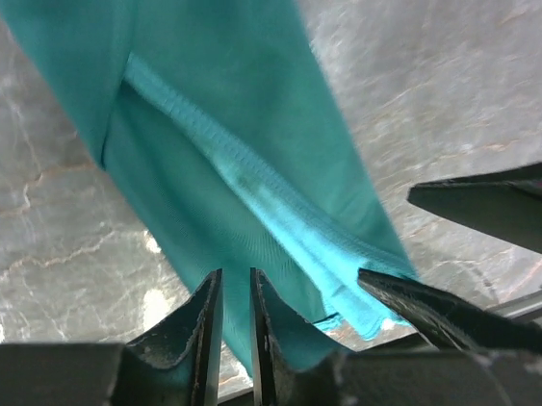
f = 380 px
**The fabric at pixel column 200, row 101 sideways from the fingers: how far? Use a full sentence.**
Laterally, the fabric at pixel column 200, row 101 lies away from the gripper tips by 0.5 in left.

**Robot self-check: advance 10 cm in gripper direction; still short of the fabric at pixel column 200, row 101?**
no

